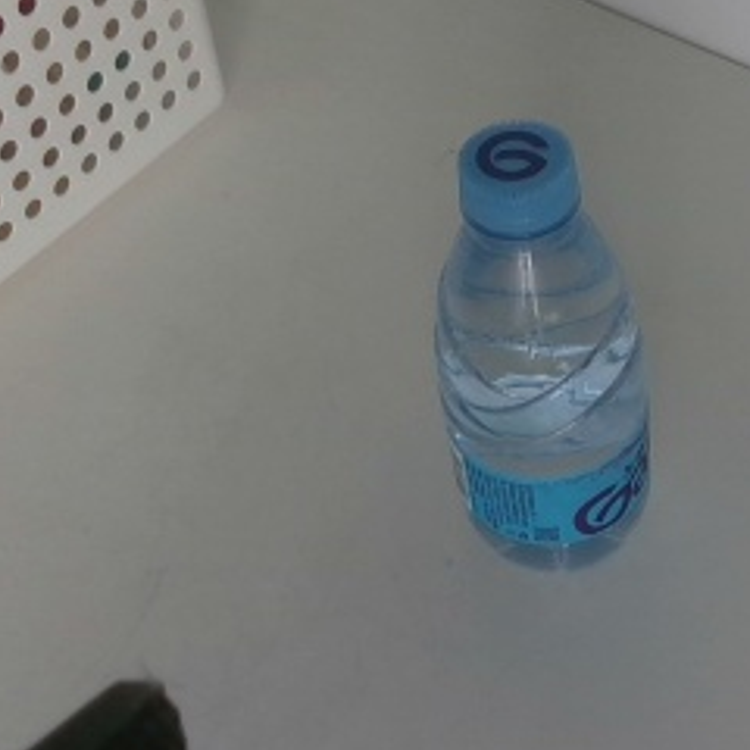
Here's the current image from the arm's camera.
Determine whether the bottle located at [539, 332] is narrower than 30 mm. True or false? False.
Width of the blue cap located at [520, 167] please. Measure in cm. Just about 3.1 cm.
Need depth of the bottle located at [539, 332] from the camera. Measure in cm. It's roughly 40.2 cm from the lens.
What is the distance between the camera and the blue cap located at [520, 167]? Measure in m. Its depth is about 0.377 m.
